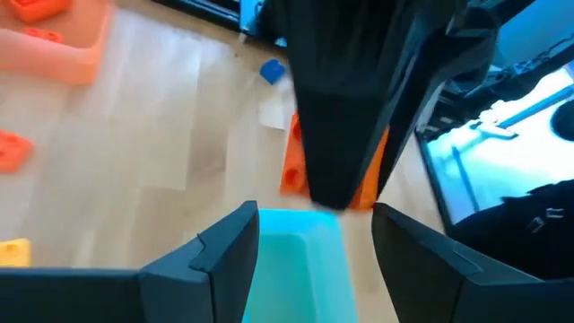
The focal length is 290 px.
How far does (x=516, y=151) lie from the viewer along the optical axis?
2170 millimetres

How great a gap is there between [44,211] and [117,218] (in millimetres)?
62

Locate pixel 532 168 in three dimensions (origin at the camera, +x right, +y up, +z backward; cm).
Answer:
(176.0, -2.5, -208.2)

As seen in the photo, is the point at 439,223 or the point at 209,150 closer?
the point at 209,150

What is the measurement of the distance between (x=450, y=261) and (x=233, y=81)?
460mm

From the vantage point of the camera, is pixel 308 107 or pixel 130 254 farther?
pixel 130 254

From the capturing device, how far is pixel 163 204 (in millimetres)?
333

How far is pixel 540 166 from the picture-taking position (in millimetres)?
2049

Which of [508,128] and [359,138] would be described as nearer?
[359,138]

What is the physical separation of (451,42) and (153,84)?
1.255ft

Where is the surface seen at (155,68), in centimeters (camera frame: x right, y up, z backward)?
(-19.0, 13.7, -41.0)

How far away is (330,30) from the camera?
87mm

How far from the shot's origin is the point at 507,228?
50.2 centimetres

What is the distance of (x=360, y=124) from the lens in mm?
93

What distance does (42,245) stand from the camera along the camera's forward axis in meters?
0.263

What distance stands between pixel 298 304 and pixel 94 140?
0.308 meters

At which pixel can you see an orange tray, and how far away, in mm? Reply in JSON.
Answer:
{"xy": [54, 54], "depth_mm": 318}

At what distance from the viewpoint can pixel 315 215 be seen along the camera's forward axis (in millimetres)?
353
